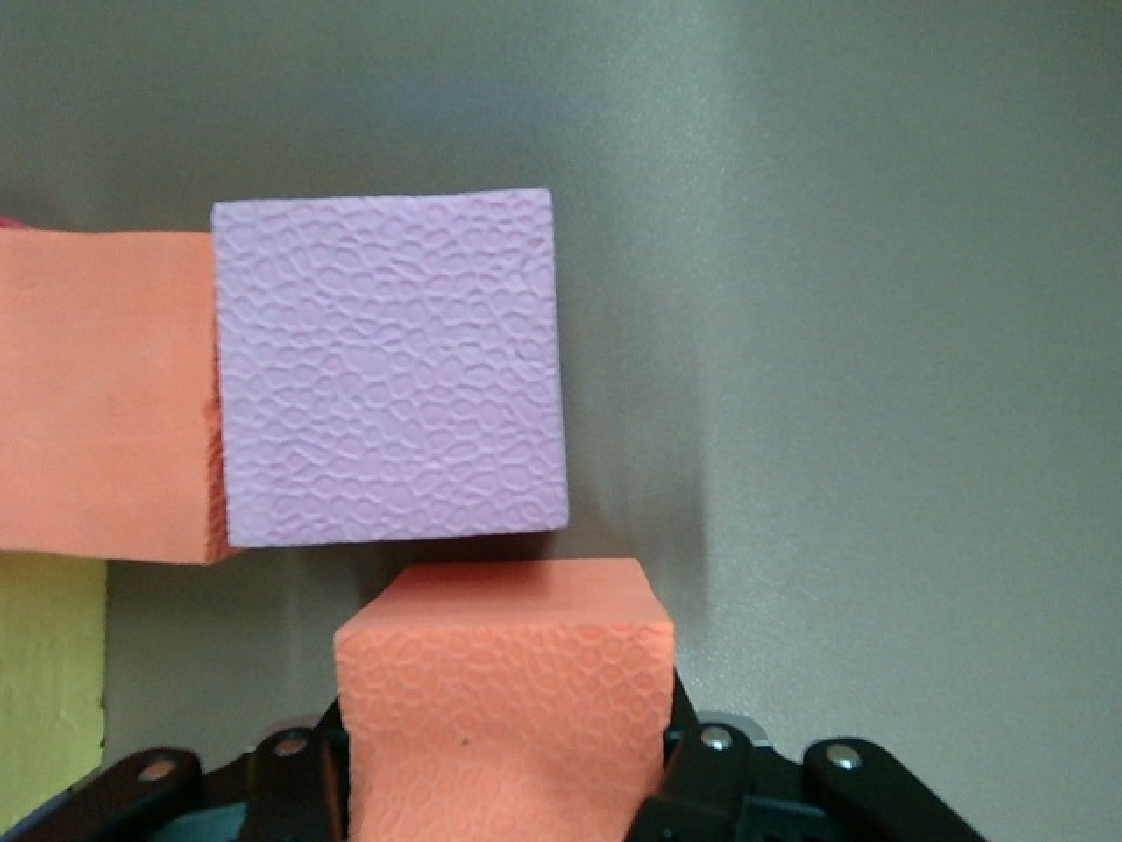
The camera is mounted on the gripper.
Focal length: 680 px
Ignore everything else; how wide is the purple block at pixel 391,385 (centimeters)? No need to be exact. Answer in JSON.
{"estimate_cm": 6}

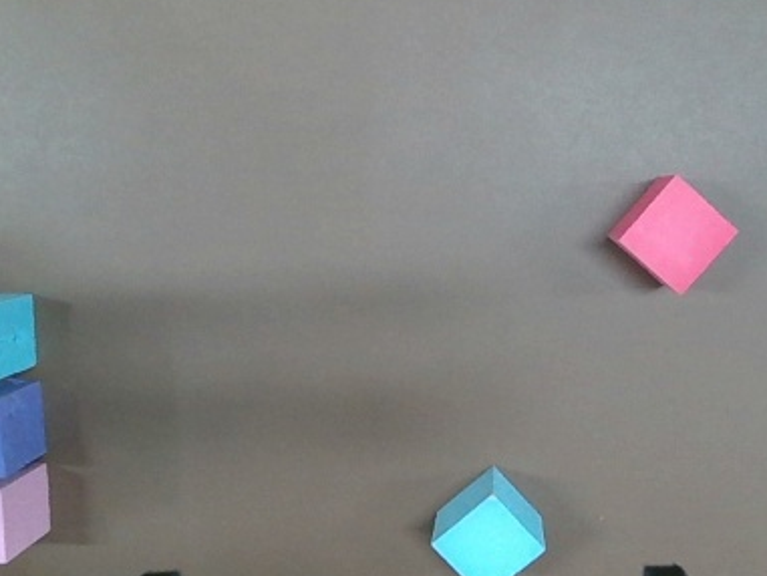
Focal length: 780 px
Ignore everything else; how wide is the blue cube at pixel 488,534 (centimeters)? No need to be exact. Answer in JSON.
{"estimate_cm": 7}

